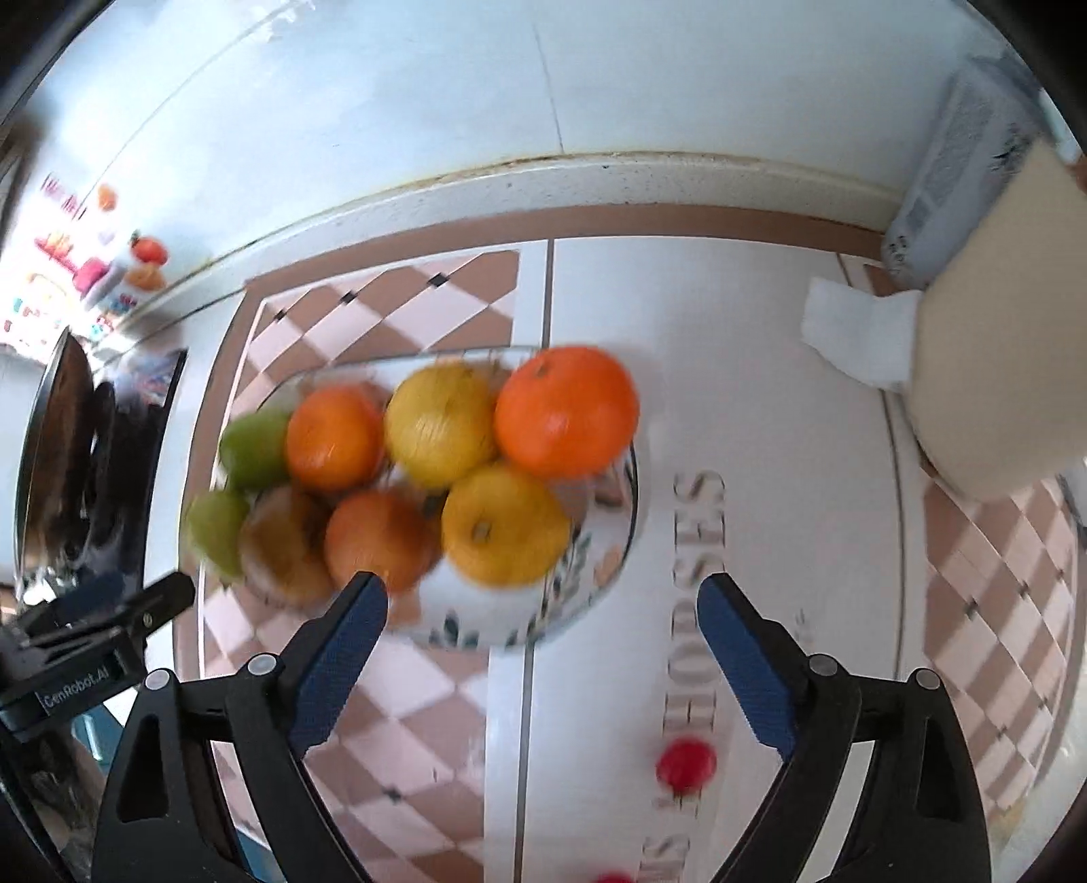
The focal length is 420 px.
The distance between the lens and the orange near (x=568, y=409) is 15.9 cm.
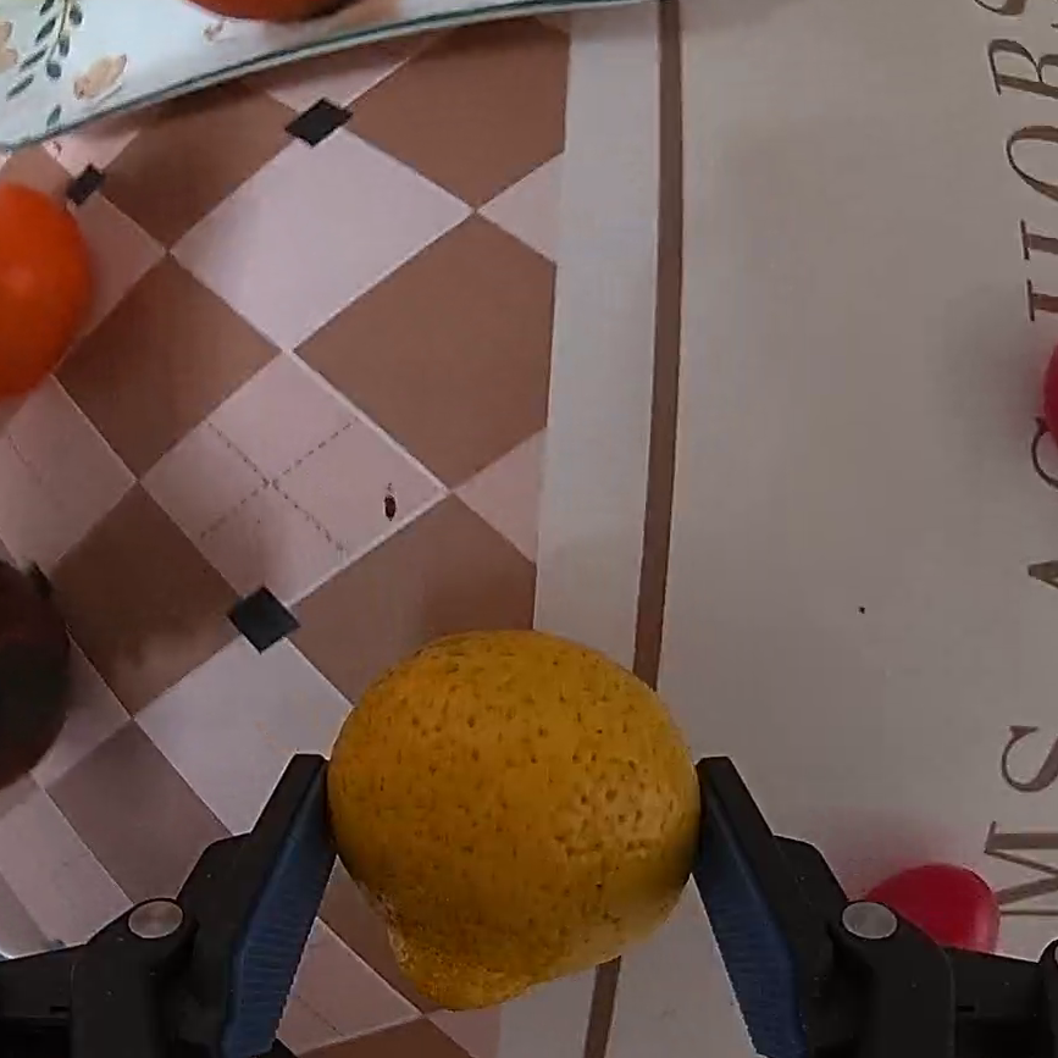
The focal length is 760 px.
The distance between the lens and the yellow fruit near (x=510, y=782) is 8.6 cm.
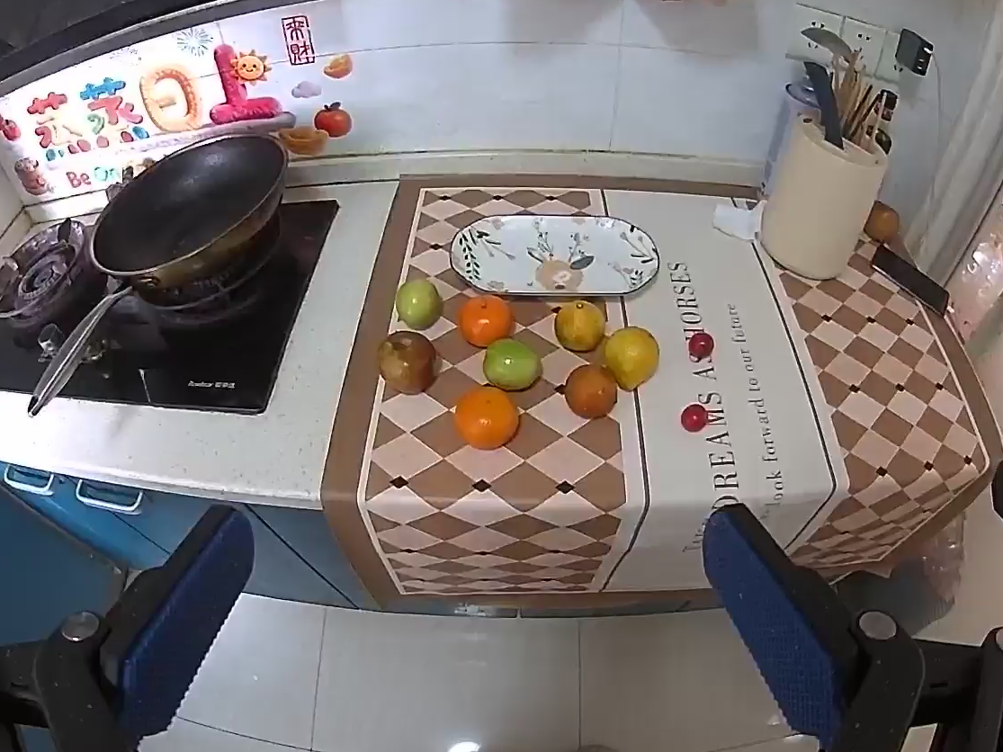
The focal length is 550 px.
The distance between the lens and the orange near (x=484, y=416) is 54.4 cm.
